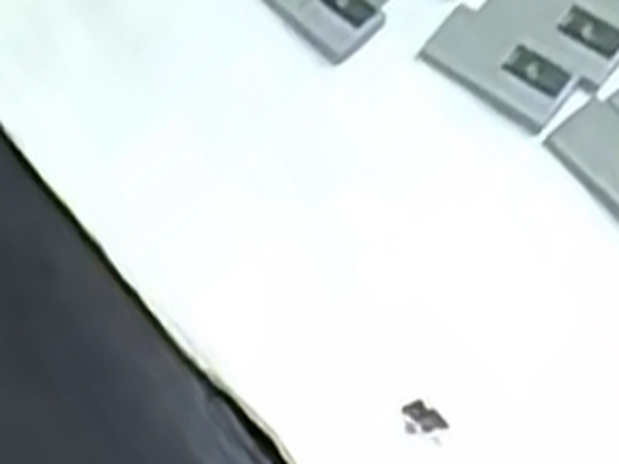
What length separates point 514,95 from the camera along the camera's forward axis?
29.6 centimetres

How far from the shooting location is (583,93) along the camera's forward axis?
0.968ft

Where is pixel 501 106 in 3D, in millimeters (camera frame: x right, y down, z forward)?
(36, -24, 297)

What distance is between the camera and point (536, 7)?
0.301 m

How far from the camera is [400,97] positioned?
0.297 metres

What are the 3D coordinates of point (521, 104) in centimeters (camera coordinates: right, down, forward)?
(4.0, -2.4, 29.6)

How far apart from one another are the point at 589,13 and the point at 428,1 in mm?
31

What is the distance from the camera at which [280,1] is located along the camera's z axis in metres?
0.303

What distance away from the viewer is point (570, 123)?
293mm

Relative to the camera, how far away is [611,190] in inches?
11.36

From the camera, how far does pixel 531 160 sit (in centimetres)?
29.3

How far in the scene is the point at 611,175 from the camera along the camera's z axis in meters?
0.289

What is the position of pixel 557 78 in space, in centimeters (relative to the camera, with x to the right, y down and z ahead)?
(4.7, -2.9, 29.6)

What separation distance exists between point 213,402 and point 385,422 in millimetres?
30

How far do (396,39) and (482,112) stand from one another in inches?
0.86
